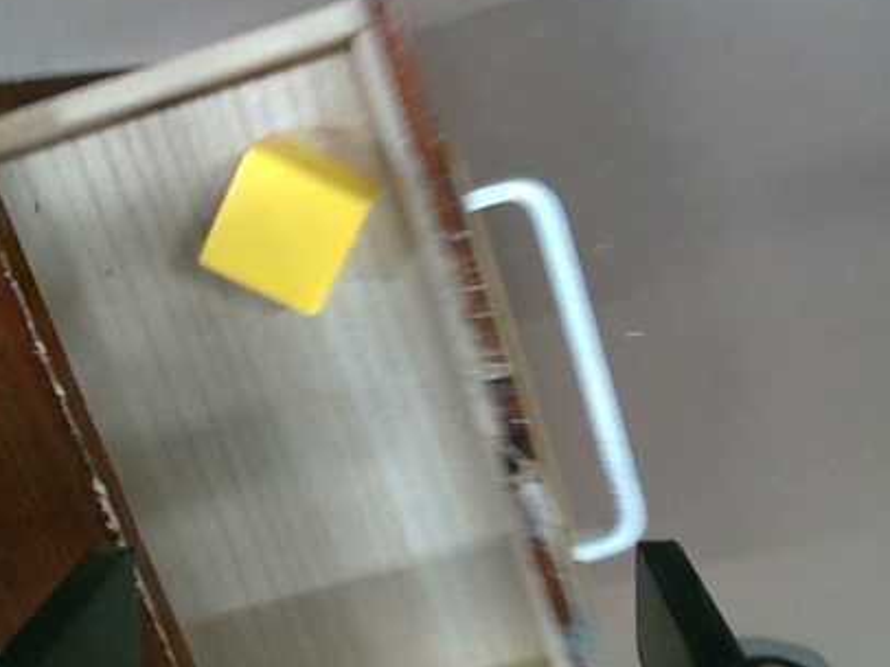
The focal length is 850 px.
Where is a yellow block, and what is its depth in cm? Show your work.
Position in the image: (294, 209)
Endpoints: (226, 193), (349, 250)
Size in pixels = sqrt((349 - 226)^2 + (250 - 193)^2) = 136 px
Actual size: about 4.8 cm
Depth = focal length * actual size / size in pixels = 850 * 4.8 / 136 = 30.0 cm
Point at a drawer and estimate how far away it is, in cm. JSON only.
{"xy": [329, 479], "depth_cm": 36.4}
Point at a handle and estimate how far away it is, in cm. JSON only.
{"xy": [529, 194], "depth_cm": 34.0}
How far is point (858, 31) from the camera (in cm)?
42.9
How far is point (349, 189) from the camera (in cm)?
30.5
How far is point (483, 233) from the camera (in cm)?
47.2
